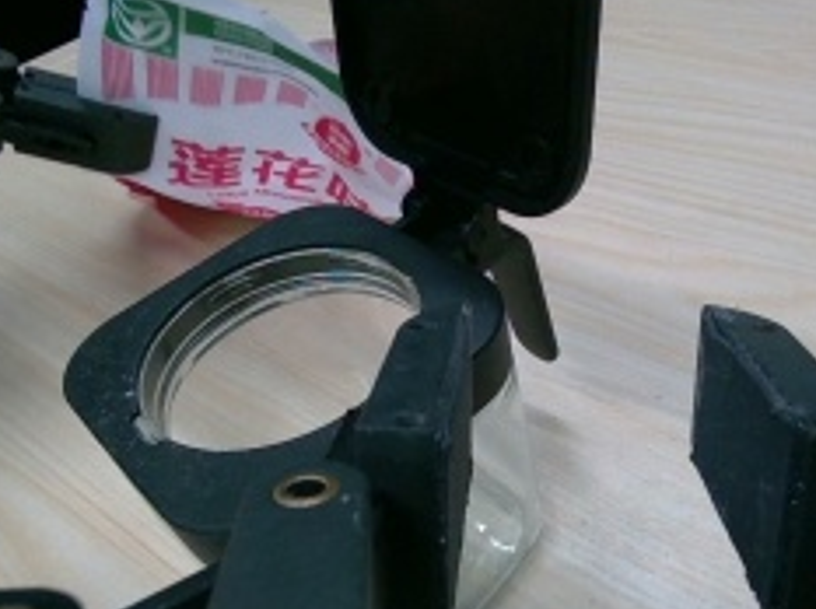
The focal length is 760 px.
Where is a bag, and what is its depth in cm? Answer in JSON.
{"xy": [236, 110], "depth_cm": 26.5}
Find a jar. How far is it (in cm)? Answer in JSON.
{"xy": [288, 372], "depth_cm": 26.1}
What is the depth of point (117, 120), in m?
0.245
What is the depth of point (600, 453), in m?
0.220
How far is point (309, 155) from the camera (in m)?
0.278
